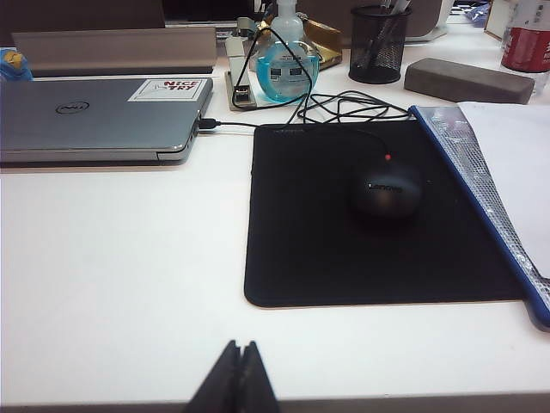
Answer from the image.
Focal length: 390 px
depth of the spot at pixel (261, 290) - 27.0 cm
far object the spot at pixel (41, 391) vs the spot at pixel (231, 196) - the spot at pixel (231, 196)
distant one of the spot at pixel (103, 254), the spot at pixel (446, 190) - the spot at pixel (446, 190)
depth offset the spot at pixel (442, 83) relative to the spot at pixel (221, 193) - 17.2 cm
